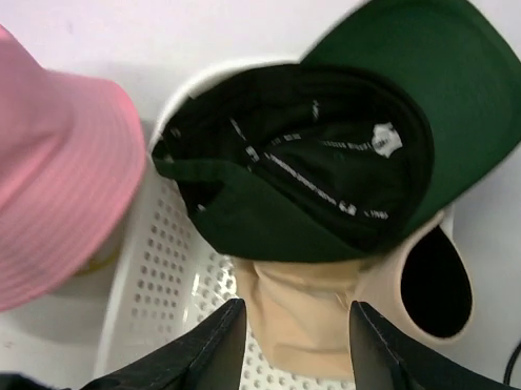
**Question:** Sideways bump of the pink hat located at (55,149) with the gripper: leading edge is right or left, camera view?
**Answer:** Left

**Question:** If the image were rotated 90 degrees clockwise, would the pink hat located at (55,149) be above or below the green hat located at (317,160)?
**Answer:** Above

